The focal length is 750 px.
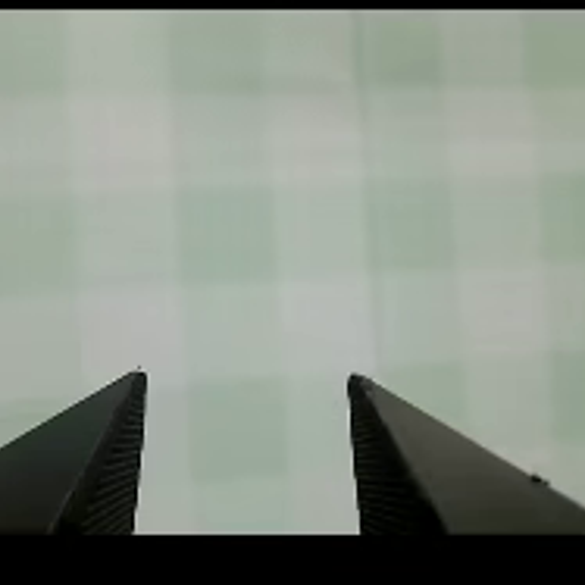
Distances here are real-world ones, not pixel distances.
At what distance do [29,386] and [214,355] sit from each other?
0.234 ft

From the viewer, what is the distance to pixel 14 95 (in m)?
0.283

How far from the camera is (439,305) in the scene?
318 millimetres

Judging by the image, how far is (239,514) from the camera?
0.975 ft

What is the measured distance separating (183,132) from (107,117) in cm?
3.0

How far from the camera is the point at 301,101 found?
0.309 m

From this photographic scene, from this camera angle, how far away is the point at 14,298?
28.1 centimetres

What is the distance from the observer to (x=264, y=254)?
30.3 centimetres

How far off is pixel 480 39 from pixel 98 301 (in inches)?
7.74

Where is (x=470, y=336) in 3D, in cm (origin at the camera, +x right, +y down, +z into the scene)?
(7.5, 1.8, 32.1)

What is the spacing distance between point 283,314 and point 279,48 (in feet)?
0.358

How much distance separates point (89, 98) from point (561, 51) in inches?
8.07

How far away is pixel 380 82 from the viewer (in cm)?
31.6

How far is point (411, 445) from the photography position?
9.3cm

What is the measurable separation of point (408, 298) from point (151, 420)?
0.380 feet

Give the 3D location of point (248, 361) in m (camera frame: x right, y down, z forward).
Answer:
(-0.017, 0.027, 0.300)

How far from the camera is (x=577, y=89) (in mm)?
336

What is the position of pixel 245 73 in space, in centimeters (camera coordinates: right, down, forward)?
(-1.9, -8.9, 30.4)
